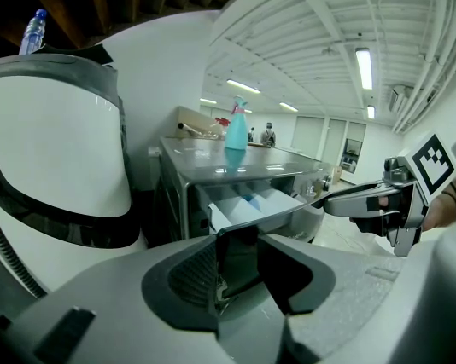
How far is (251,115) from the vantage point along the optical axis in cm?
554.5

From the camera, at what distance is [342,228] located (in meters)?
1.653

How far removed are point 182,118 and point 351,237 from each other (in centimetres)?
284.2

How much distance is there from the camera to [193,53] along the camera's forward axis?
1.100 metres

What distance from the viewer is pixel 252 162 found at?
27.4 centimetres

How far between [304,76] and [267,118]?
3.074 metres

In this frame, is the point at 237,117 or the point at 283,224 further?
the point at 237,117

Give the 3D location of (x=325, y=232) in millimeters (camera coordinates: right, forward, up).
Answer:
(1436, 1598, -798)

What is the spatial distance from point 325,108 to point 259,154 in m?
5.343

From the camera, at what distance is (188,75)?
3.975 feet

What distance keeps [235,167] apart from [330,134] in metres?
5.955

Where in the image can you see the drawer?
(248, 203)

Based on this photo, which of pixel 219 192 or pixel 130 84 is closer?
pixel 219 192

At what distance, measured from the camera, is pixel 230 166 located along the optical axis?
0.227 meters

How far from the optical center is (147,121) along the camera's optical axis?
117.3 centimetres

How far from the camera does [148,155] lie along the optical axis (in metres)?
1.322

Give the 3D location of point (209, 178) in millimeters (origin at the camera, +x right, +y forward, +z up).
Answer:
(-24, 160, 4)

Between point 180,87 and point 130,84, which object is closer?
point 130,84
